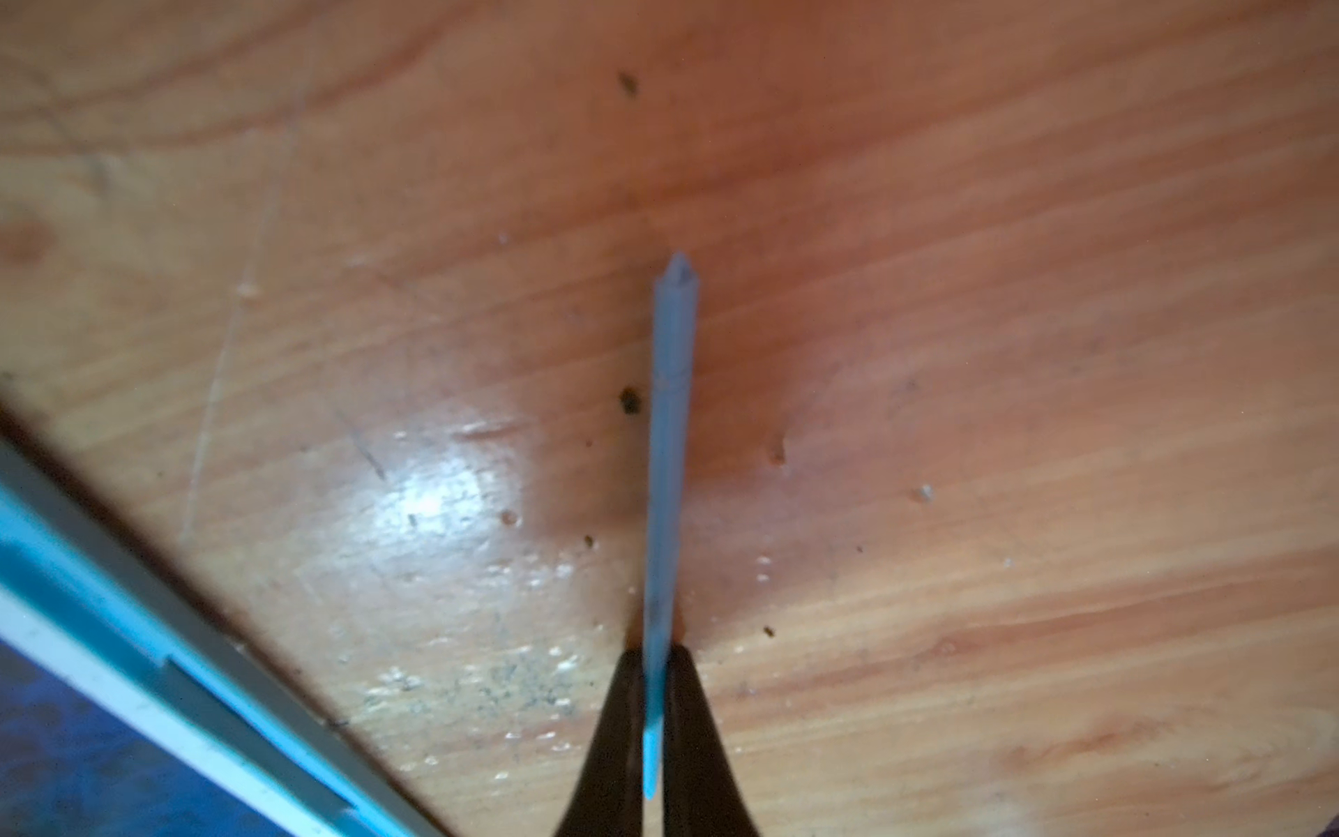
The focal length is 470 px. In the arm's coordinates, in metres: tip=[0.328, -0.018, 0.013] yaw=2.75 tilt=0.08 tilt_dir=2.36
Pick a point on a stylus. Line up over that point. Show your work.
Stylus: pixel (669, 436)
Going straight down, the gripper lands at: (659, 678)
Offset right in the image: about 0.000 m
Offset up in the image: about 0.054 m
Image right, in the arm's axes = (cos(yaw), sin(yaw)) = (cos(2.75), sin(2.75)) = (-0.924, 0.382)
Image up, in the arm's axes = (-sin(yaw), cos(yaw)) = (-0.382, -0.924)
Move = offset right * image right + offset up * image up = 0.000 * (-0.924, 0.382) + 0.054 * (-0.382, -0.924) = (-0.021, -0.050) m
New position = tip + move = (0.328, -0.018) + (-0.021, -0.050) = (0.307, -0.068) m
Length of the move = sqrt((-0.021)^2 + (-0.050)^2) = 0.054 m
Lined up to begin with (within 0.02 m)? 0.054 >= 0.02, so no
